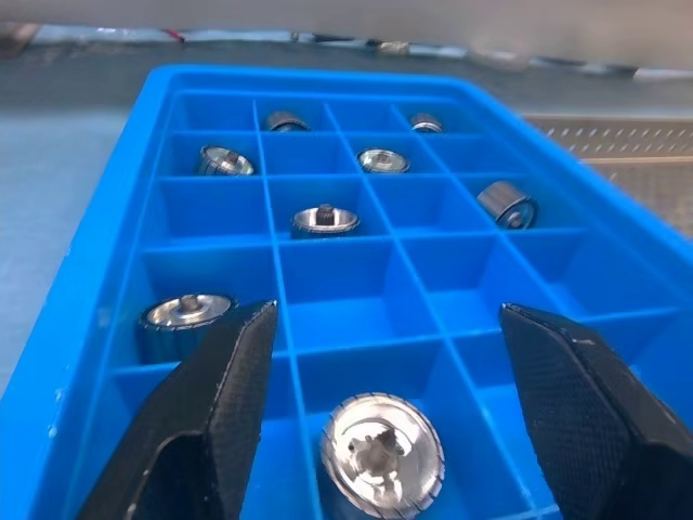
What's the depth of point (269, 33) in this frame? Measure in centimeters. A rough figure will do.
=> 56 cm
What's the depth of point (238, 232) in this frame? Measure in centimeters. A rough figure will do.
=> 22 cm
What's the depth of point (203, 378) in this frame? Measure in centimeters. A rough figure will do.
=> 7 cm
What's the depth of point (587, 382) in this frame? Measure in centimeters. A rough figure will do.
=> 7 cm
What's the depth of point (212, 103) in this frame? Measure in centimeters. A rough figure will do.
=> 28 cm
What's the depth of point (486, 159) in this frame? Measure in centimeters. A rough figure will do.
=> 28 cm
